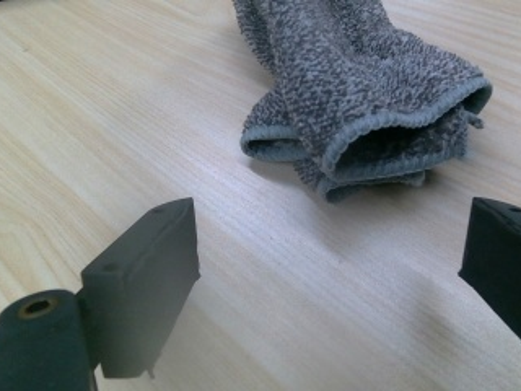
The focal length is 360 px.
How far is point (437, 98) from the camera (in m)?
0.123
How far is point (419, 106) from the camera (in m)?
0.122
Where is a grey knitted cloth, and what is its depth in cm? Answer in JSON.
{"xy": [370, 106], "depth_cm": 10.6}
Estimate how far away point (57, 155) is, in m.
0.176
